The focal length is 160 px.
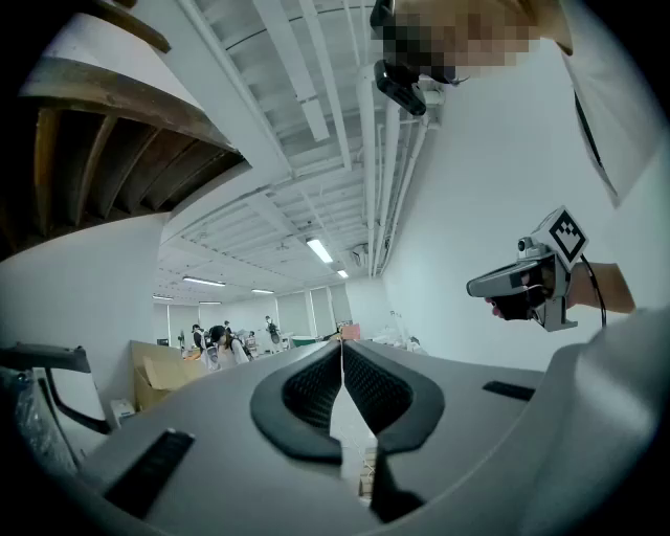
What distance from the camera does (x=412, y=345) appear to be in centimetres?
218.9

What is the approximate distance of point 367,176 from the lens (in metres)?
1.216

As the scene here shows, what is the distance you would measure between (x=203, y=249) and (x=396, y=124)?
3.233 metres

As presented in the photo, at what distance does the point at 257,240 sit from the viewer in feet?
8.256

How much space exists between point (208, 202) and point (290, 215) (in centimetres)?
108.2

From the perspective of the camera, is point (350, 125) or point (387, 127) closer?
point (387, 127)

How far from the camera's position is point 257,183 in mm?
1189

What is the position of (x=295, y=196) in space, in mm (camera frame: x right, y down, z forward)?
(-493, -822, 1790)

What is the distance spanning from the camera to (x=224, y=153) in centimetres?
84.7

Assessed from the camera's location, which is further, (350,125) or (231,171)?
(231,171)

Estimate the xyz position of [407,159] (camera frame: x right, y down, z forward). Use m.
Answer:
(0.635, -0.935, 1.189)

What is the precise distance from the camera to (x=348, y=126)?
967 mm

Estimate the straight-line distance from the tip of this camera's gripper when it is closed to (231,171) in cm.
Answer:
158.3

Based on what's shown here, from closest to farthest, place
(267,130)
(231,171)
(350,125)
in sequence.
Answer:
(267,130) < (350,125) < (231,171)

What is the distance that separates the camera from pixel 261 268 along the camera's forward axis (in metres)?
3.811

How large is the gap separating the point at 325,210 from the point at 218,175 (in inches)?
53.77

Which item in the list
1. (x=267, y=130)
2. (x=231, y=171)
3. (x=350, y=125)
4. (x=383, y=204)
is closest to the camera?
(x=267, y=130)

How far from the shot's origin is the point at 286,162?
106.3 centimetres

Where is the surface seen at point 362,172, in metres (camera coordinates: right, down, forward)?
(0.284, -1.000, 1.561)

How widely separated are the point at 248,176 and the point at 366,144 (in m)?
0.939

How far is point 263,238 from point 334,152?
192.2 centimetres

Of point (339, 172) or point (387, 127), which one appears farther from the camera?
point (339, 172)

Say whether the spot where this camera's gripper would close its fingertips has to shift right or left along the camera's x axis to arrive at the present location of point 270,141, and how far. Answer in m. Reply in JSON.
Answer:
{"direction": "left", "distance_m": 0.452}

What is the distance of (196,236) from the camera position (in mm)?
1971

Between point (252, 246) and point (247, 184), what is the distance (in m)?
1.703

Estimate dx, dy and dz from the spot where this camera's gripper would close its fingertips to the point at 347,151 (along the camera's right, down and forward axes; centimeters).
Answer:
(6.6, -85.5, 86.9)
